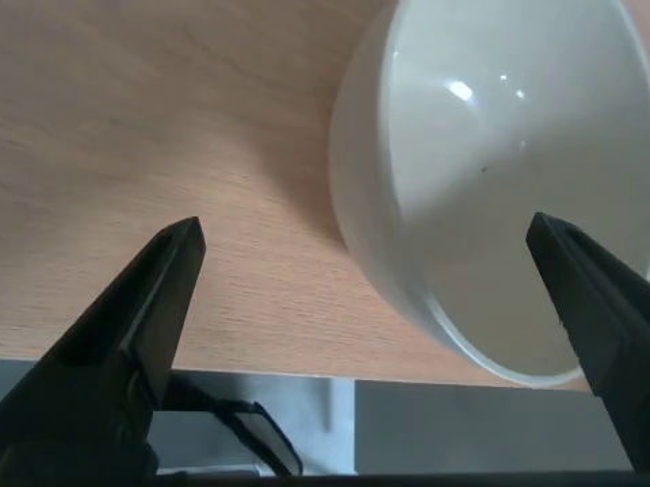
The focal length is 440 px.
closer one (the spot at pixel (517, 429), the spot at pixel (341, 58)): the spot at pixel (341, 58)
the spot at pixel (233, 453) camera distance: 72 cm
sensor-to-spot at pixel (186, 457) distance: 68 cm
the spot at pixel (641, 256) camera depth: 16 cm
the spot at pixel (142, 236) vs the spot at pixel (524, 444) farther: the spot at pixel (524, 444)
